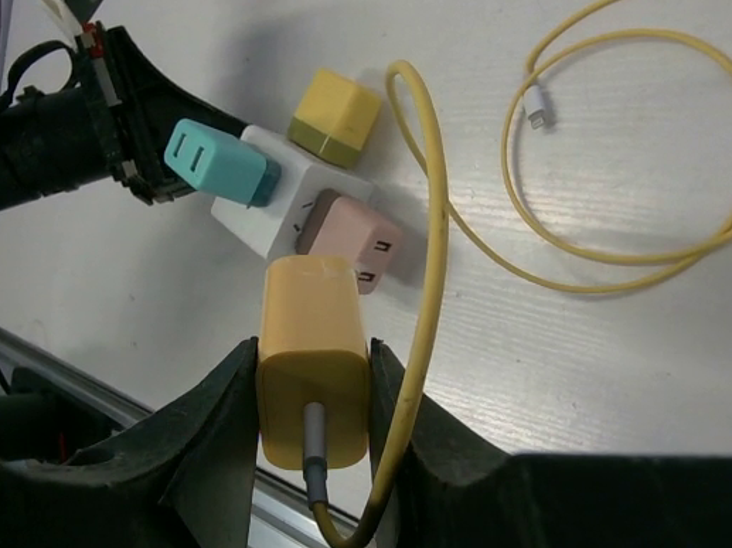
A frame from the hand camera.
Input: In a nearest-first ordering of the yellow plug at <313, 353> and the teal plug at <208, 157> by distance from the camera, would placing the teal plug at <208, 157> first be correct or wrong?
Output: wrong
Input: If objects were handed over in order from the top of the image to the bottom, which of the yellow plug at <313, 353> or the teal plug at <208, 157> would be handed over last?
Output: the yellow plug
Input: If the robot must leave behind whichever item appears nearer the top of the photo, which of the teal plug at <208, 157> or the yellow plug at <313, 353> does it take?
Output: the yellow plug
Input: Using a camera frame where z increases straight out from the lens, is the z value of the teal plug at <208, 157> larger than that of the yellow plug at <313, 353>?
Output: yes
